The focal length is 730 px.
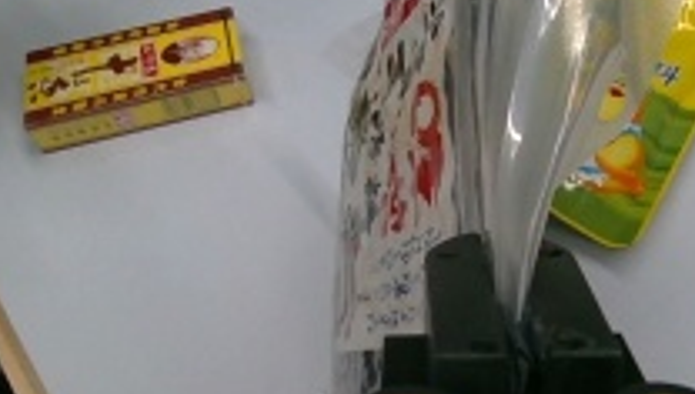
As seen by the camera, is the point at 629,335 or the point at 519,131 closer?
the point at 519,131

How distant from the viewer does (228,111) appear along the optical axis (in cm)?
42.8

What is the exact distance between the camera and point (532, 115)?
0.303 feet

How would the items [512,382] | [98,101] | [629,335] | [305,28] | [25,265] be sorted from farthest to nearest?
[305,28]
[98,101]
[25,265]
[629,335]
[512,382]

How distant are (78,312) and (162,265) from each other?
0.145 ft

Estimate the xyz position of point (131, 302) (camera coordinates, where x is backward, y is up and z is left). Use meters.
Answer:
(-0.364, -0.052, 0.103)

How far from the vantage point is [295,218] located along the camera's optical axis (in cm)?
37.9

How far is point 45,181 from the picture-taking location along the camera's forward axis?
0.417 metres

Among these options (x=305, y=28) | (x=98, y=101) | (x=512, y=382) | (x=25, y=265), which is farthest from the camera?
(x=305, y=28)

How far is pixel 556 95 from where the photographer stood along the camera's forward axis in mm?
92

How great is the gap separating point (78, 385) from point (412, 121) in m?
0.268

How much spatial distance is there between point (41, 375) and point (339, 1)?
0.276 meters

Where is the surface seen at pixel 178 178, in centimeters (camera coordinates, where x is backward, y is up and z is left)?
(-40.5, 0.9, 8.9)

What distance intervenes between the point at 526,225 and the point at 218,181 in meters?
0.320

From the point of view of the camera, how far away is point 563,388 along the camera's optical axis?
0.074m

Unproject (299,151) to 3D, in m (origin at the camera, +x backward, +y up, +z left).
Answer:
(-0.404, 0.024, 0.025)

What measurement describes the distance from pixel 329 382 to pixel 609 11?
10.19 inches

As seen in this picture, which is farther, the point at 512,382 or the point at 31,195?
the point at 31,195

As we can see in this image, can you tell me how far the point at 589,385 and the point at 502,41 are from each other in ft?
0.152

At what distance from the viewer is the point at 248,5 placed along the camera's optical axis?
0.480 m

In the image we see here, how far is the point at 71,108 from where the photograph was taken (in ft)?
1.356

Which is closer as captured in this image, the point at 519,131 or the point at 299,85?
the point at 519,131

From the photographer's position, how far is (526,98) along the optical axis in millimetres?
93
